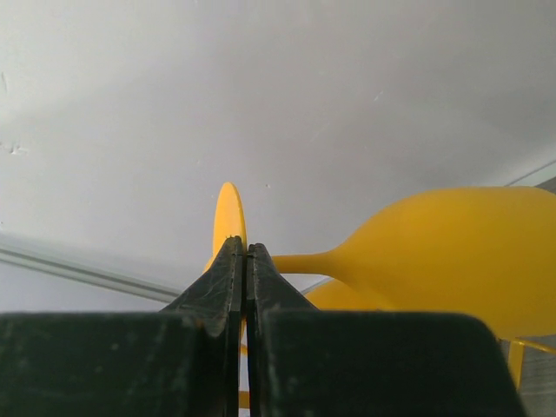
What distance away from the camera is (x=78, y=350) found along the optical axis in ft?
0.101

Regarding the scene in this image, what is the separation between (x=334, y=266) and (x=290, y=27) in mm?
249

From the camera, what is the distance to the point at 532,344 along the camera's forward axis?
0.375m

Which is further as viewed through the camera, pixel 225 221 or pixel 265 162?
pixel 265 162

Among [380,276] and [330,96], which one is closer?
[380,276]

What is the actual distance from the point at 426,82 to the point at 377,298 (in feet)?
0.940

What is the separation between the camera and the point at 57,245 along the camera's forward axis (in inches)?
28.11

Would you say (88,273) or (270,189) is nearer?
(270,189)

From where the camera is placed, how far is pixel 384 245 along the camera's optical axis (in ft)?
0.506

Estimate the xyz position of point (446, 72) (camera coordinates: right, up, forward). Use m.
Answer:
(0.157, 0.127, 0.360)

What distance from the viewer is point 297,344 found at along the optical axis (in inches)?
1.29

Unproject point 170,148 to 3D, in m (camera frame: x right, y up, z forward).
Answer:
(-0.136, 0.076, 0.465)

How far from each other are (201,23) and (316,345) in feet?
1.155

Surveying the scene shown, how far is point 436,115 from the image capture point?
1.319 ft

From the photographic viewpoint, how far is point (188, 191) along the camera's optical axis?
0.541 meters

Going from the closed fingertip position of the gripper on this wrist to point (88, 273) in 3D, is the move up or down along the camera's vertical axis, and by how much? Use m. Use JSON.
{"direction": "down", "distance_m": 0.123}

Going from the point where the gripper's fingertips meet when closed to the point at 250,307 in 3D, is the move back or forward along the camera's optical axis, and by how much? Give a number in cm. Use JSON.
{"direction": "back", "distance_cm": 6.9}

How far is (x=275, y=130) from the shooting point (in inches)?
17.02

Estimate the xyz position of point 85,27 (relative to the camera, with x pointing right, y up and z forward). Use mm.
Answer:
(-179, 169, 336)

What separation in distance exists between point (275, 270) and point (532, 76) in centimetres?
36.9

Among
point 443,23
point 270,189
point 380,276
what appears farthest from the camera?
point 270,189

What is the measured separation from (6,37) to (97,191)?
250mm

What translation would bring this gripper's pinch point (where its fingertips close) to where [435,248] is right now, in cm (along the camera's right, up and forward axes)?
(7.3, 0.2, -0.1)

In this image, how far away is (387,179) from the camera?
0.494 metres

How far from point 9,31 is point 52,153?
179mm

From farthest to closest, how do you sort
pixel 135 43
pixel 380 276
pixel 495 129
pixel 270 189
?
pixel 270 189 > pixel 495 129 > pixel 135 43 > pixel 380 276

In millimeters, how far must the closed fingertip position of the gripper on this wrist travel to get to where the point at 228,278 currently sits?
48
